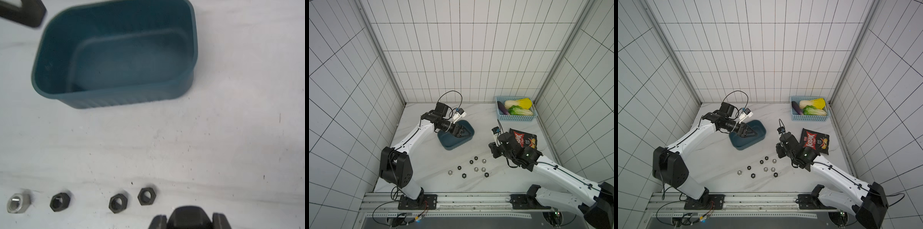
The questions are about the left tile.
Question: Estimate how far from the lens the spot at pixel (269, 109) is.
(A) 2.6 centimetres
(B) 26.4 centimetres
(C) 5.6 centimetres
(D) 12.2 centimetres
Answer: (B)

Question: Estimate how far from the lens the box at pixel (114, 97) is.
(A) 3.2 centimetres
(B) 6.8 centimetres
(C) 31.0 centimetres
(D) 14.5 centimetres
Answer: (C)

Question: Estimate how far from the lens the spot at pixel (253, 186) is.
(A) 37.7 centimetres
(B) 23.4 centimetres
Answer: (B)

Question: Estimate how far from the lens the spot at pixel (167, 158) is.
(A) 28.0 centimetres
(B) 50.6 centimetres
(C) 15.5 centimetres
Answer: (A)

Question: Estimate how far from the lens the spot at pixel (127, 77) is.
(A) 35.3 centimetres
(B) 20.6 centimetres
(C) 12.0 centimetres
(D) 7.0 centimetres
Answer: (A)

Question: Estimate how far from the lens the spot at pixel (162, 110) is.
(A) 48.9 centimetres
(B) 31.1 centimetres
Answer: (B)

